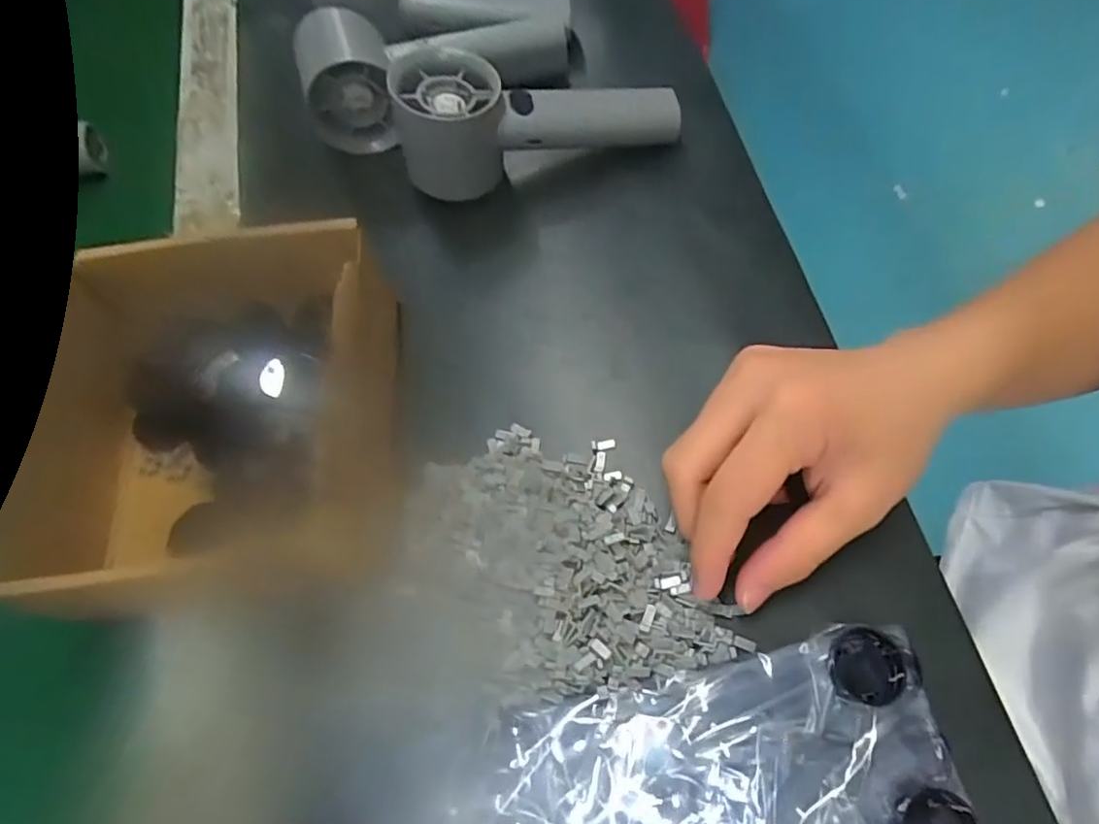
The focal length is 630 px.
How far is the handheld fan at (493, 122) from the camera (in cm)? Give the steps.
Opposite edges: (406, 168), (674, 92)
True span ≈ 15.9 cm
Span in pixels = √((674 − 406)² + (168 − 92)²) = 279 px
Distance = focal length × true span / span in pixels = 630 × 15.9 / 279 = 35.9 cm
